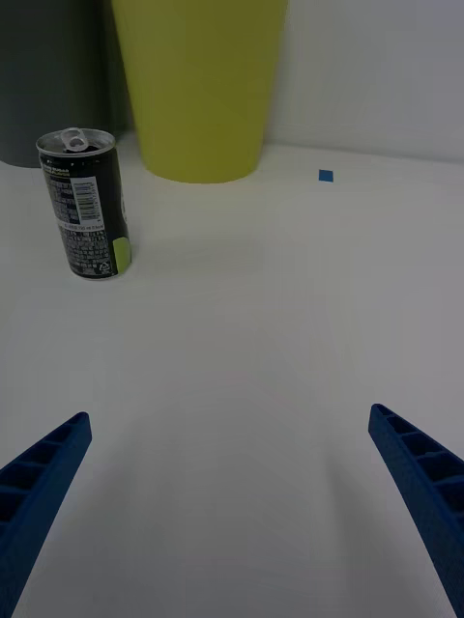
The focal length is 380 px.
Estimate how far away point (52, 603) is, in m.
0.151
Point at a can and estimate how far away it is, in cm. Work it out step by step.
Location: (82, 179)
Edges: (72, 128), (104, 279)
Size in pixels = sqrt((104 - 72)**2 + (279 - 128)**2) = 154 px
True size ~ 11.2 cm
Depth = focal length * true size / size in pixels = 380 * 11.2 / 154 = 27.6 cm
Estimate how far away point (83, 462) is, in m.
0.195
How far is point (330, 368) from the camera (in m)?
0.252
